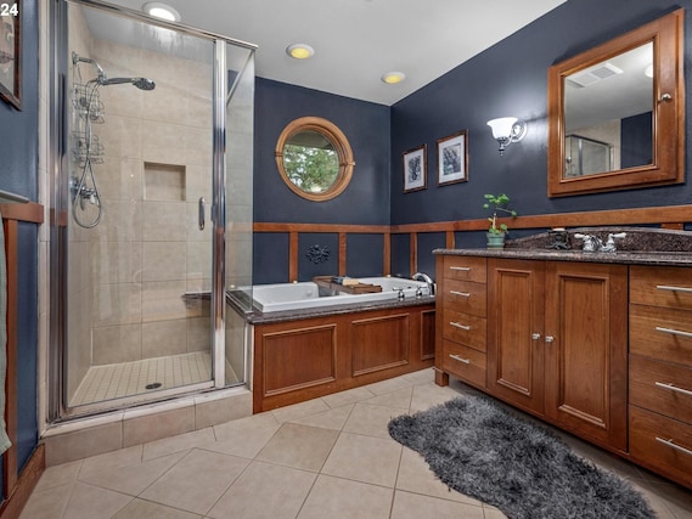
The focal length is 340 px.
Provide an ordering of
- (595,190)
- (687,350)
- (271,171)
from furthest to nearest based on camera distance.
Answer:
(271,171), (595,190), (687,350)

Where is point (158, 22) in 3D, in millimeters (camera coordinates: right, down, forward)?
(-1046, -1327, 1921)

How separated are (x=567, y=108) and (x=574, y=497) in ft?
6.99

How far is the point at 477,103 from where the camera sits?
2.80 metres

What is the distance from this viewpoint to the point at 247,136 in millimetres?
2299

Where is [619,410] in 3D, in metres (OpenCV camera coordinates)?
(1.13, 0.62, 1.38)

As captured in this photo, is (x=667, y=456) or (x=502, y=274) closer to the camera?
(x=667, y=456)

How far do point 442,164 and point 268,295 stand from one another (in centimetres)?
202

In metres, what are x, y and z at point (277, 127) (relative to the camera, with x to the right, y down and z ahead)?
(-0.65, -1.28, 3.30)

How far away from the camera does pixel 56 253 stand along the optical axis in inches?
67.7

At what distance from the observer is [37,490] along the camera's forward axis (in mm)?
1429

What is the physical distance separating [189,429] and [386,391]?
1214 millimetres

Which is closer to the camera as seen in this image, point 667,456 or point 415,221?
point 667,456

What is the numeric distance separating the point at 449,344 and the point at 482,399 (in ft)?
1.25

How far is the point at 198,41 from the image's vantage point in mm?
2053

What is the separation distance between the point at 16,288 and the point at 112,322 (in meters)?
1.18

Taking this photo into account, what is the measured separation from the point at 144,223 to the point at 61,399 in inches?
46.7

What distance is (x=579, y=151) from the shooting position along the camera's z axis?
2.08 metres

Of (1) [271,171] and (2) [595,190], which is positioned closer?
(2) [595,190]

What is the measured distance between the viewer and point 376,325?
2438 mm

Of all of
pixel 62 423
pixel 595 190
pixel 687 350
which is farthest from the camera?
pixel 595 190

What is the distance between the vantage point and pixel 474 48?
8.82 ft

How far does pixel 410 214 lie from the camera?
359 centimetres
